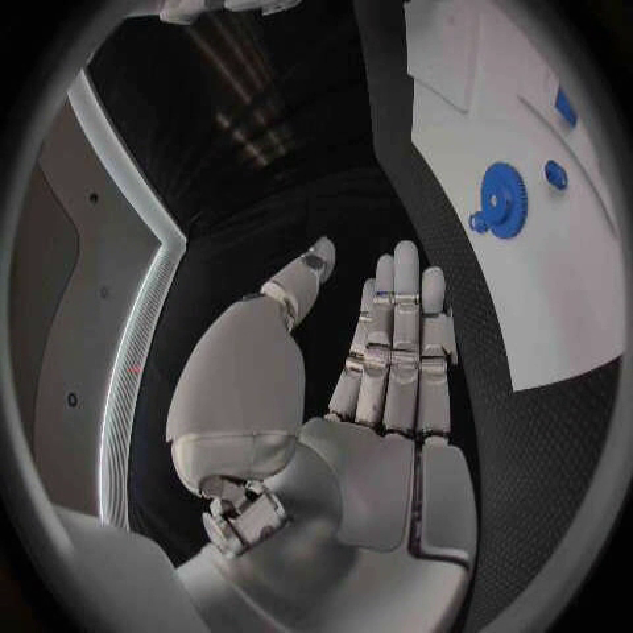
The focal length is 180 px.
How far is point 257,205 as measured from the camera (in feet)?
4.058

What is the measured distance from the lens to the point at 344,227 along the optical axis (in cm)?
93.1

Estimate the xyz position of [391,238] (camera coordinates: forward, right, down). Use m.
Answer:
(0.822, 0.355, -0.314)

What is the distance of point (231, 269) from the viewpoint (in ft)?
3.673

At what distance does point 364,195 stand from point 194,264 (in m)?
1.411

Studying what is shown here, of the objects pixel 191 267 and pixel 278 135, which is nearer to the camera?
pixel 278 135

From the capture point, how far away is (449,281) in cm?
25.5

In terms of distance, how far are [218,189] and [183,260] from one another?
2.238ft

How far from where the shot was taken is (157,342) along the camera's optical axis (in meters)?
1.256

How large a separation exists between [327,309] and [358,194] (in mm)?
655

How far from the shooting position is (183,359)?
104.9 cm

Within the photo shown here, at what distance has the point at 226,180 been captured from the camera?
1.100 metres

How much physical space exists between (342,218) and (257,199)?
0.746 meters

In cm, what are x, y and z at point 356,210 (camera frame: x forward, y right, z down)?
(94.1, 21.1, -48.4)

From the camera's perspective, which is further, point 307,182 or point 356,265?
point 307,182

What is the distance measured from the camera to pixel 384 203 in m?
0.903

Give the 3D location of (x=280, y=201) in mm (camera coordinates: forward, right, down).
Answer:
(1166, -278, -660)

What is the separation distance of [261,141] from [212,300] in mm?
910

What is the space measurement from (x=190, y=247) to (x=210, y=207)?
415mm

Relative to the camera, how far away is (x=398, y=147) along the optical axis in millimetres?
321
